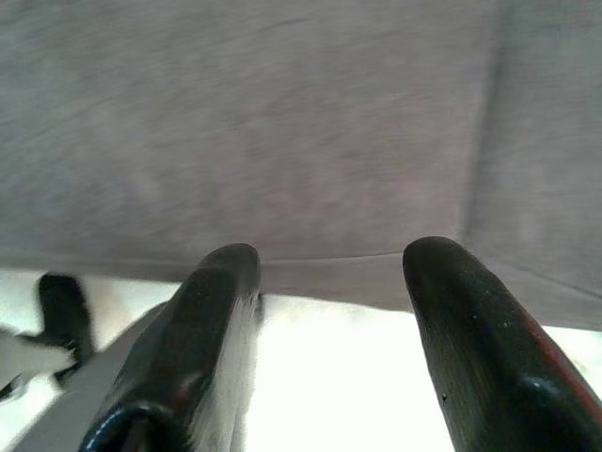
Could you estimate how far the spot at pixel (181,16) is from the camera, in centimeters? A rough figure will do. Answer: Roughly 18 cm
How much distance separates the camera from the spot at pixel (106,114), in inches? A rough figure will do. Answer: Roughly 7 in
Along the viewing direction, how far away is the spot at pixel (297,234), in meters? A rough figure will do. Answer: Roughly 0.22 m
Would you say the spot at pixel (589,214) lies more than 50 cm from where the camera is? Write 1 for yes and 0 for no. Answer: 0
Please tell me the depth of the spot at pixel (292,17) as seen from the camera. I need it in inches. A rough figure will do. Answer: Roughly 7 in
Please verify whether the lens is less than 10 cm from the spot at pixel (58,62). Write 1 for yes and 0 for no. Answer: 0
